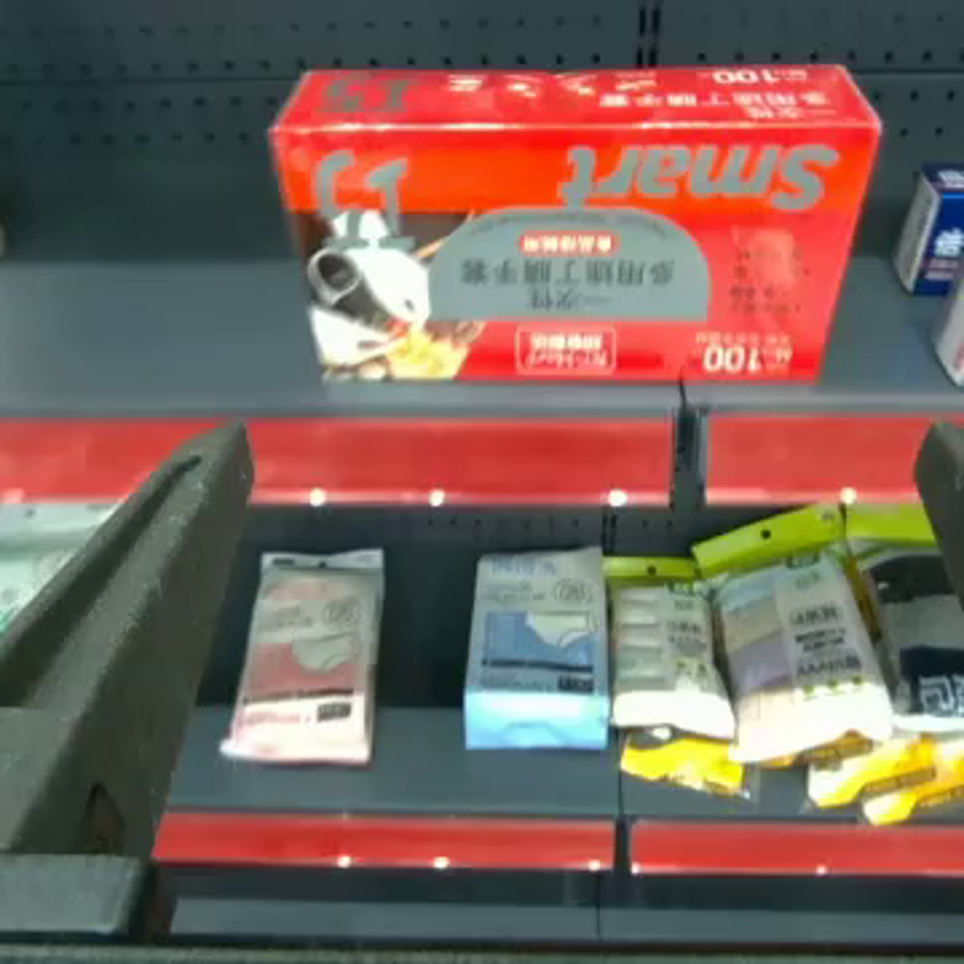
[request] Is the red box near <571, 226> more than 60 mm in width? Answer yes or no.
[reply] yes
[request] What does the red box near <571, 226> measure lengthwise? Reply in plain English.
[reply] Around 231 mm long.
